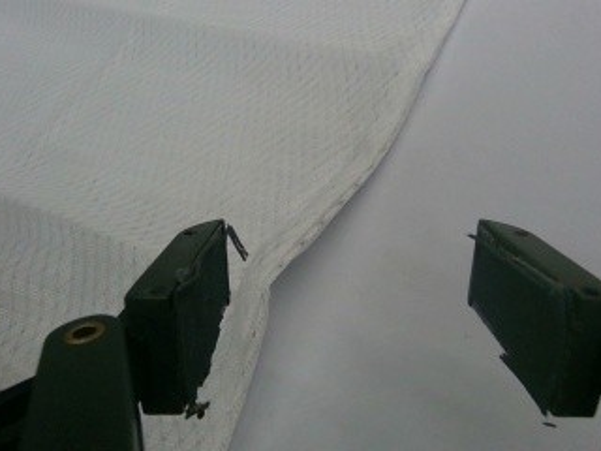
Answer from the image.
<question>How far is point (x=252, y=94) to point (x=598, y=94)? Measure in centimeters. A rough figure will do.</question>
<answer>About 18 centimeters</answer>
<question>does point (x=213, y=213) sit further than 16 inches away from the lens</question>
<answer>No</answer>
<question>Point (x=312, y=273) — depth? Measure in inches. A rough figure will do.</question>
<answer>About 7 inches</answer>
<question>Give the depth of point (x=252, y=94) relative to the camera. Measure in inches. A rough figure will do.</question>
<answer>About 9 inches</answer>
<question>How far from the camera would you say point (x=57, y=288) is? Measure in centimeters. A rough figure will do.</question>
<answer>About 19 centimeters</answer>
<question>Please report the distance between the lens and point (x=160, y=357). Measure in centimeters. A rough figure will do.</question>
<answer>About 7 centimeters</answer>
